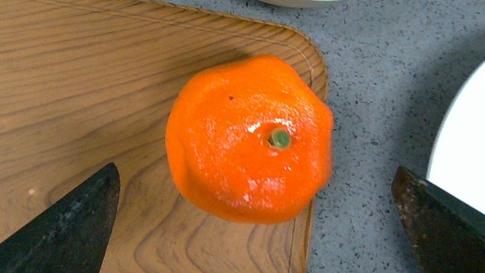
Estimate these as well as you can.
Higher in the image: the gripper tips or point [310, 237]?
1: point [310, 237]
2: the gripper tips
2
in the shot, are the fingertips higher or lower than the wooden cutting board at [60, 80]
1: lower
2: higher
1
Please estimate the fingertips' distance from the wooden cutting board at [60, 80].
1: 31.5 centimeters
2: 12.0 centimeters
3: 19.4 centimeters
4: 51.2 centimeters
2
